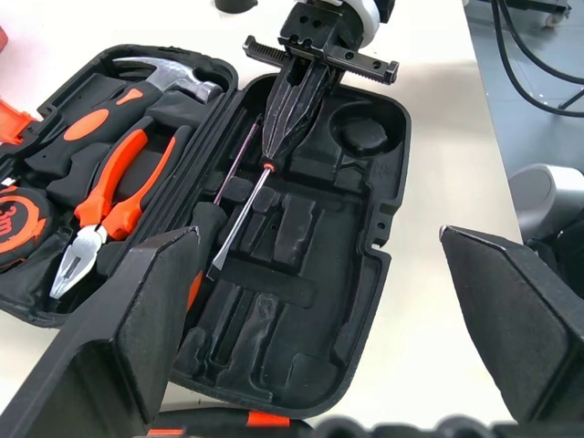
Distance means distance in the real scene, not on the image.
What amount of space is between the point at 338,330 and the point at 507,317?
145 millimetres

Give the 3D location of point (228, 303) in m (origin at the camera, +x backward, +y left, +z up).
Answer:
(-0.210, 0.037, -0.049)

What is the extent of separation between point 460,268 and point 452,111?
0.271m

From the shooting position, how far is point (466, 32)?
0.381 meters

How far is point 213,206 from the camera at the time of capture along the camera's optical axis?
0.236 metres

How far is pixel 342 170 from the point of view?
26.4 centimetres

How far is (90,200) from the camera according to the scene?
23.7cm

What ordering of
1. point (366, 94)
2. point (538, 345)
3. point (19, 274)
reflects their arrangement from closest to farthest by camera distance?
point (538, 345), point (19, 274), point (366, 94)

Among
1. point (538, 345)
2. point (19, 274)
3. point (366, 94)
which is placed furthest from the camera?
point (366, 94)

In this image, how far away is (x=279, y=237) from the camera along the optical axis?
22.9 centimetres

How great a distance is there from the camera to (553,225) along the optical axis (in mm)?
365

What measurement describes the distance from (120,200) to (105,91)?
11.4 cm

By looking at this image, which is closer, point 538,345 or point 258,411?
point 538,345

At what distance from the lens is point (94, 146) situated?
0.265m

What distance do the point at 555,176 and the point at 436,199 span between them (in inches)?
7.73

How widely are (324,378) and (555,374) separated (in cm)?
14.7

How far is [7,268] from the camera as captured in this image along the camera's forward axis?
0.719 feet

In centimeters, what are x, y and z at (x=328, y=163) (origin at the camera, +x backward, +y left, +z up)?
(-26.1, -2.6, 4.1)

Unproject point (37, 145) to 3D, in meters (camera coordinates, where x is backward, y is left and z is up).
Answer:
(-0.267, 0.192, 0.057)

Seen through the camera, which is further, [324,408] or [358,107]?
[358,107]

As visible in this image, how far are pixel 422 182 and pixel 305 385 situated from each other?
174mm

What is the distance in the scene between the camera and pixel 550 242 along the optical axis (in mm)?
358

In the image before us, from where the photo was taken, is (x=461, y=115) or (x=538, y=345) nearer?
(x=538, y=345)
